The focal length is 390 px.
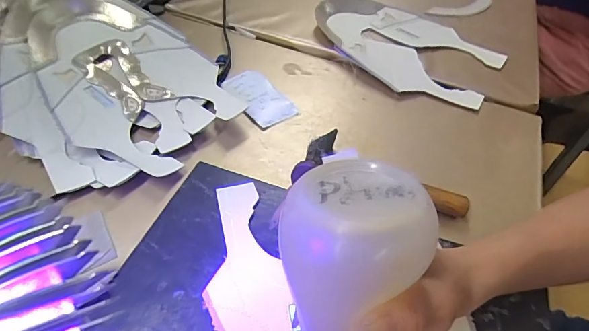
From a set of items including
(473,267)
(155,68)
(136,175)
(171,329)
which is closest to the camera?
(473,267)

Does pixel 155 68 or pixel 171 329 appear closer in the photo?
pixel 171 329

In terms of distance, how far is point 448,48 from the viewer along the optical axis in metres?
0.536

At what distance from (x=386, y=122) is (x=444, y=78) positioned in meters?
0.115

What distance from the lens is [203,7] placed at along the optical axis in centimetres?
57.6

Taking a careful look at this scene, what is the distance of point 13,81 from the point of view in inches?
15.25

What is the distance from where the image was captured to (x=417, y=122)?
0.449 m

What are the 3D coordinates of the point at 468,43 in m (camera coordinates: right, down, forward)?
(0.245, -0.171, 0.546)

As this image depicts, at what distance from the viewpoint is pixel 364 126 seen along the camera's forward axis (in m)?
0.441

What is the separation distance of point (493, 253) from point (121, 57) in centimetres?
42.0

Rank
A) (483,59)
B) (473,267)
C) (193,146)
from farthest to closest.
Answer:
(483,59) → (193,146) → (473,267)

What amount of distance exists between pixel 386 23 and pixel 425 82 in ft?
0.417

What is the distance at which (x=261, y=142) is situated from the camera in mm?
414

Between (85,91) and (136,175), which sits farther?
(85,91)

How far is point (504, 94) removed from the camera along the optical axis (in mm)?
478

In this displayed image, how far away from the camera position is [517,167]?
41.0cm

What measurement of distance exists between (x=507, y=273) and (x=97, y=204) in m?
0.333

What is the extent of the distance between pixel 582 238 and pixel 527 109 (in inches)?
9.48

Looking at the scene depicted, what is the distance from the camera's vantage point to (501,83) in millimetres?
493

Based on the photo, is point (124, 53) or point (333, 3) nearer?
point (124, 53)

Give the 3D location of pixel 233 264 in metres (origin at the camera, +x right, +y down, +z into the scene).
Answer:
(-0.046, 0.074, 0.294)

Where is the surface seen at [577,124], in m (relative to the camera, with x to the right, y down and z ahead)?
(0.674, -0.097, 0.927)

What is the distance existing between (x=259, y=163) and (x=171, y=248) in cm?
13.0
